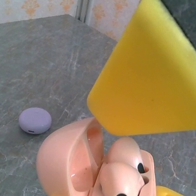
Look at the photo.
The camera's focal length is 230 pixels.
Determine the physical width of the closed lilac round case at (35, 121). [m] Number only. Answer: 0.049
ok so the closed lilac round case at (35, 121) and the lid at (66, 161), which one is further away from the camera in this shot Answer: closed lilac round case
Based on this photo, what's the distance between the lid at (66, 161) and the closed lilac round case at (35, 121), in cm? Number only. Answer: 31.3
